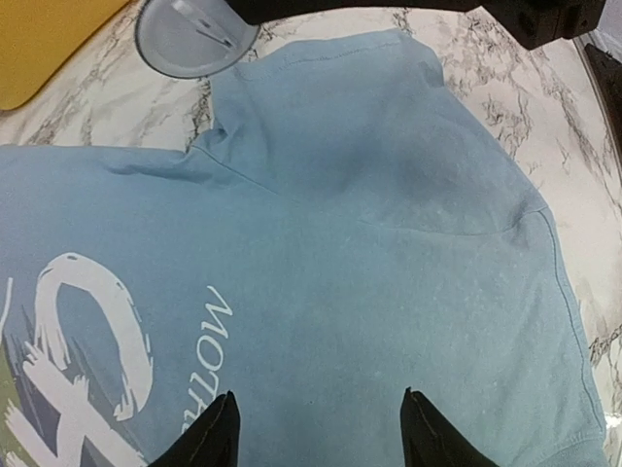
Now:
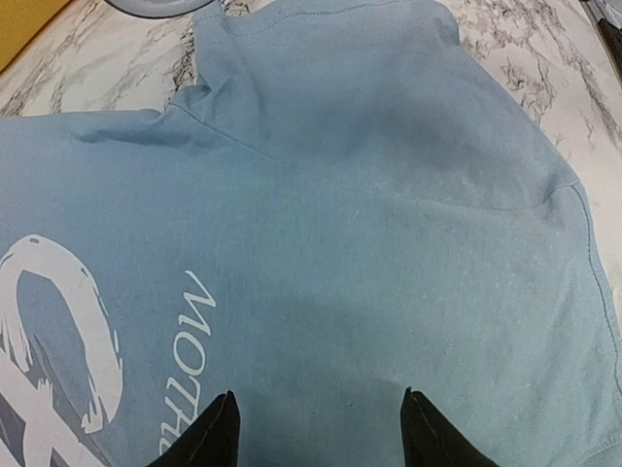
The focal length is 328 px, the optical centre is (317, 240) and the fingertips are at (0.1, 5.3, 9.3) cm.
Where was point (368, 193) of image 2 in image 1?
[357, 223]
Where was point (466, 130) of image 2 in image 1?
[444, 165]
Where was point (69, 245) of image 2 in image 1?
[105, 263]
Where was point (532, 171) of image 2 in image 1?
[502, 200]
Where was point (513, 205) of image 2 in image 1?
[483, 230]
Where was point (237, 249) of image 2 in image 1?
[250, 269]
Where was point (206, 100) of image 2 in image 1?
[223, 144]
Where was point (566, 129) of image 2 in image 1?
[540, 158]
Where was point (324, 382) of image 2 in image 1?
[319, 377]
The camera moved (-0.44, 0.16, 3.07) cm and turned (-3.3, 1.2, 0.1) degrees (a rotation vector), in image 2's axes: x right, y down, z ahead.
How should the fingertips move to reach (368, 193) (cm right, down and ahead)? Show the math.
In image 1: (357, 223)
Lens distortion: small
Without the rotation = (357, 223) rotated by (3.3, -1.2, -0.1) degrees = (350, 204)
Parallax in x = 350 - 368 = -18 px
Pixels from centre = 350 - 317 = 33 px
Depth = (focal length * move right - pixels from centre * move ahead) / parallax = (328 * (-0.44) - 33 * 3.07) / (-18) = (-144.32 - 101.31) / (-18) = -245.63 / (-18) = 13.6 cm
Right of the camera = (x - centre x) * depth / focal length = (368 - 317) * 13.6 / 328 = 2.1 cm
Down from the camera = (y - centre y) * depth / focal length = (193 - 240) * 13.6 / 328 = -1.9 cm
Offset = (right, down, depth) - fingertips = (2.1, -1.9, 13.6) - (0.1, 5.3, 9.3) = (2.0, -7.2, 4.3) cm
Would the fingertips close on that exact spot? no
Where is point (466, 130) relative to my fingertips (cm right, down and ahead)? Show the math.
In image 1: (444, 165)
Lens distortion: too large to triangulate
Depth ~ 15.0 cm
Right of the camera ~ 7.6 cm
Down from the camera ~ -5.6 cm
Offset = (right, down, depth) - fingertips = (7.6, -5.6, 15.0) - (0.1, 5.3, 9.3) = (7.5, -10.9, 5.7) cm
Would the fingertips close on that exact spot? no
